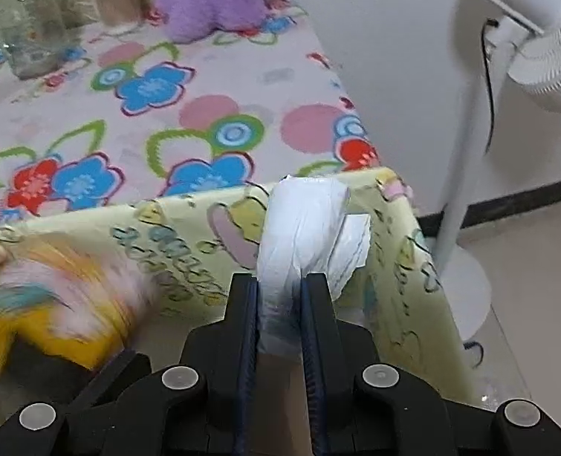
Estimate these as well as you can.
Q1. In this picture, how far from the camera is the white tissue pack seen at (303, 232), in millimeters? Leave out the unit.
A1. 136

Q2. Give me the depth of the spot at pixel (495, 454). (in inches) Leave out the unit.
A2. 2.7

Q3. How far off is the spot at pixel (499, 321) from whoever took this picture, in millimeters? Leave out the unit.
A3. 990

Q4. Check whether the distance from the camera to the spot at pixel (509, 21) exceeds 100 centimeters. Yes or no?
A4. no

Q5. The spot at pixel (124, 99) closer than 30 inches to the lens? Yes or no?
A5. yes

